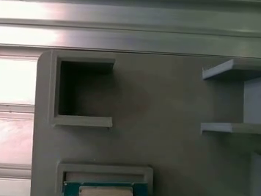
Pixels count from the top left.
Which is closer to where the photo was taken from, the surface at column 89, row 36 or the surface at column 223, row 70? surface at column 223, row 70
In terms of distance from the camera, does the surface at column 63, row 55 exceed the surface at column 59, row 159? no
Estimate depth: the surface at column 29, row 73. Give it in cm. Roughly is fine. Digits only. 19
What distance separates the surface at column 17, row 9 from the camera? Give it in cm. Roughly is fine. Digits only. 19
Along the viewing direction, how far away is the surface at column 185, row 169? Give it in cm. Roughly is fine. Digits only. 19
